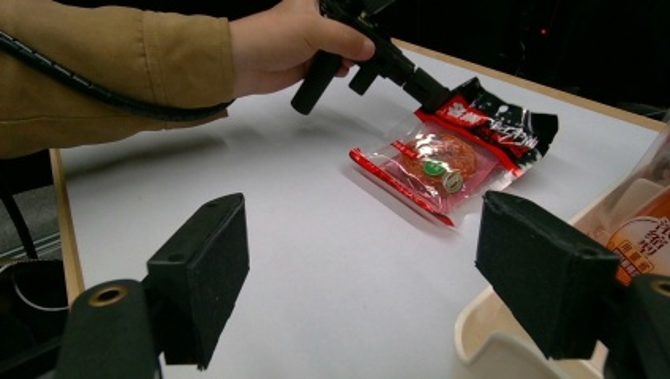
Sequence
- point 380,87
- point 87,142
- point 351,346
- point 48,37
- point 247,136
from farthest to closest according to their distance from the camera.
point 380,87
point 247,136
point 87,142
point 48,37
point 351,346

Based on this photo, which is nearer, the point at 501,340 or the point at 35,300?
the point at 501,340

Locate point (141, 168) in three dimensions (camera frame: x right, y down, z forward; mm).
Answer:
(-188, -21, 334)

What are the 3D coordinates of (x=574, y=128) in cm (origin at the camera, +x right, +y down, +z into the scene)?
(25.4, -6.4, 36.1)

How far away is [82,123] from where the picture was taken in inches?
11.32

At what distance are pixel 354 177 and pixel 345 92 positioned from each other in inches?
7.23

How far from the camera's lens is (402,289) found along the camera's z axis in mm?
219

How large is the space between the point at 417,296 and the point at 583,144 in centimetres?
25.7

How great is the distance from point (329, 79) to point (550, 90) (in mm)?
333

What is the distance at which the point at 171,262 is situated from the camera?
2.48 inches

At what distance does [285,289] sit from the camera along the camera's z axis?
0.22 meters

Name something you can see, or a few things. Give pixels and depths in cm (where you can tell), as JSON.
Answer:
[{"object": "tray", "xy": [492, 338]}, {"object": "packet", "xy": [449, 163], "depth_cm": 29.3}]

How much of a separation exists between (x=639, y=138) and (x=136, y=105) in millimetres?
478

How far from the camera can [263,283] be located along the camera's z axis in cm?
22.6

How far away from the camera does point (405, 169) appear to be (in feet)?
0.98

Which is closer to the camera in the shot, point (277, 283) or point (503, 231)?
point (503, 231)

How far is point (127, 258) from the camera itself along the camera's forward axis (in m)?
0.25

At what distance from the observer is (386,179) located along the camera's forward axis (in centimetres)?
29.2
